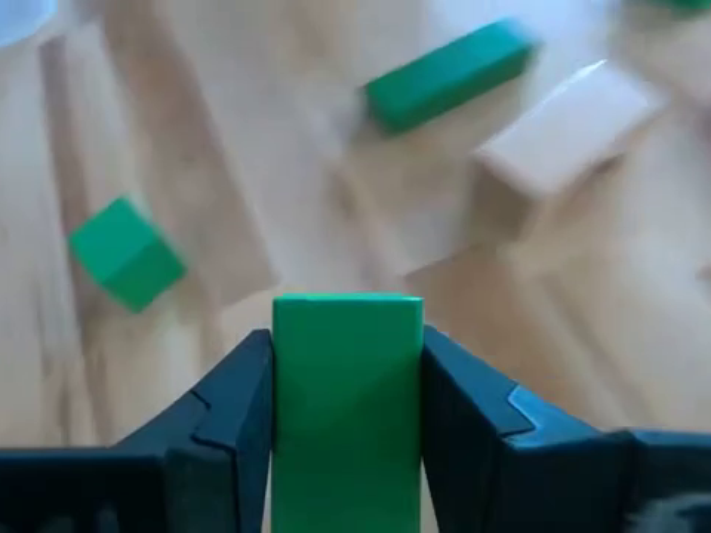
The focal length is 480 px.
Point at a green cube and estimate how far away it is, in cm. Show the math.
Position in the image: (125, 253)
Opposite edges: (93, 216), (157, 294)
Apparent span = √((157 − 93)² + (294 − 216)²) = 101 px
True span ≈ 4.1 cm
Distance = focal length × true span / apparent span = 480 × 4.1 / 101 = 19.5 cm
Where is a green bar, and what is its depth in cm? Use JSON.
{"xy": [448, 74], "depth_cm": 21.3}
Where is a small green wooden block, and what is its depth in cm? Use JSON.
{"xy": [348, 388], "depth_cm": 9.1}
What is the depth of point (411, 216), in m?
0.200
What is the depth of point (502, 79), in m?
0.219
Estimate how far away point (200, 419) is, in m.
0.066
